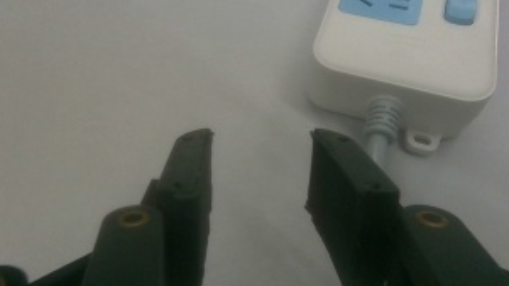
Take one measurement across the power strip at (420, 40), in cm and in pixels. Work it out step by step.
Physical size ≈ 7.1 cm
Opposite edges: (317, 37), (496, 43)
Size in the image = √((496 − 317)² + (43 − 37)²) = 179 px
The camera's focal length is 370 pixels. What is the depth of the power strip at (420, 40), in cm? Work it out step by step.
Distance from the camera = focal length × physical size / size in the image = 370 × 7.1 / 179 = 14.7 cm
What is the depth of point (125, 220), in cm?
6.9
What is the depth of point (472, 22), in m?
0.152
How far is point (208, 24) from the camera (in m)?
0.206
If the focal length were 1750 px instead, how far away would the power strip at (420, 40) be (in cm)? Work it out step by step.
Distance from the camera = focal length × physical size / size in the image = 1750 × 7.1 / 179 = 69.4 cm
